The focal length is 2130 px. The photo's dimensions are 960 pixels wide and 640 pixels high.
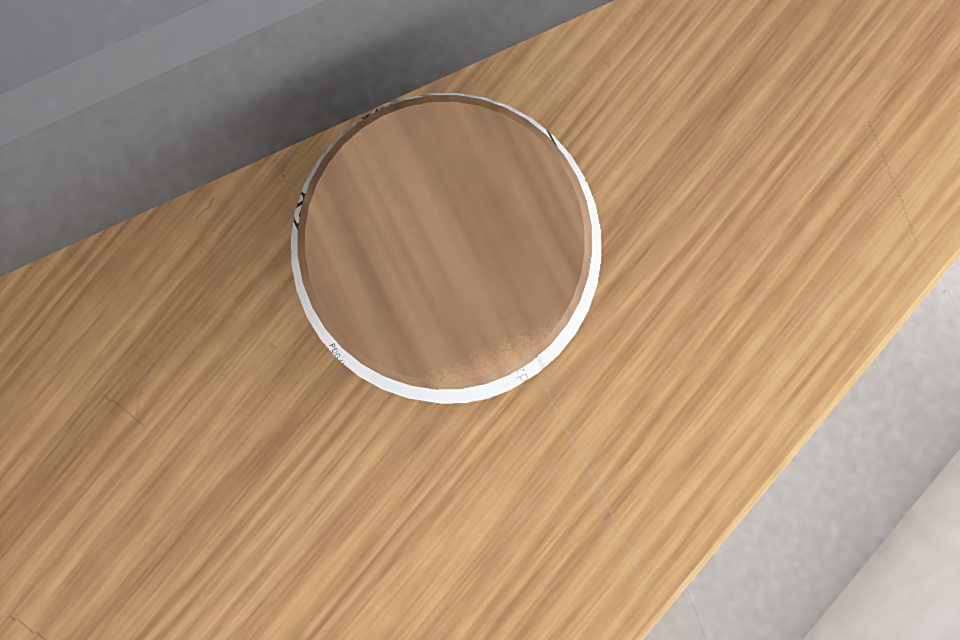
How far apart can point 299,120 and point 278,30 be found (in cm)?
12.5

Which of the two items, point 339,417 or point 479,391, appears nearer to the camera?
point 479,391

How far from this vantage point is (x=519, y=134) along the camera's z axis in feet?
1.688

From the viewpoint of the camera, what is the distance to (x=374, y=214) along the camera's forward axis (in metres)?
0.514

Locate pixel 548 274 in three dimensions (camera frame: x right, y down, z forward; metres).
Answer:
(0.017, -0.011, 0.513)

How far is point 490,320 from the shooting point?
1.682 feet

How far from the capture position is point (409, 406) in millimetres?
621

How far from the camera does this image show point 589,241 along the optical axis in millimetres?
515

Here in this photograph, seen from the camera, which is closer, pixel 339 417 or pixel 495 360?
pixel 495 360

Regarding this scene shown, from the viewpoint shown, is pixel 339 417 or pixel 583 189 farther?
pixel 339 417

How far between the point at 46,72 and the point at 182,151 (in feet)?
0.288

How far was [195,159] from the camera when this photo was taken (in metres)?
0.574

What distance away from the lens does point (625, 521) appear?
0.619 meters

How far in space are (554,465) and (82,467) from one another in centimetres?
13.7

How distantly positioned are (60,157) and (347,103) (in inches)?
4.76

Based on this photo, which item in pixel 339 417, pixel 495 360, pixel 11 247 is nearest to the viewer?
pixel 495 360

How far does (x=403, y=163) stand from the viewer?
51.4cm

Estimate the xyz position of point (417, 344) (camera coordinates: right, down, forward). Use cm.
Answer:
(-1.5, 0.6, 51.2)

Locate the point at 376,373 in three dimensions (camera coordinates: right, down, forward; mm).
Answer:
(-26, 13, 529)

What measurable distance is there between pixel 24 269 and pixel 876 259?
24.9 centimetres

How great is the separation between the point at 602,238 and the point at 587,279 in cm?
10.9

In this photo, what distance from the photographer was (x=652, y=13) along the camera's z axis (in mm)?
626

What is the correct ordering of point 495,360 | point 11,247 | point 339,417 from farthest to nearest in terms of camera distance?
point 339,417, point 11,247, point 495,360
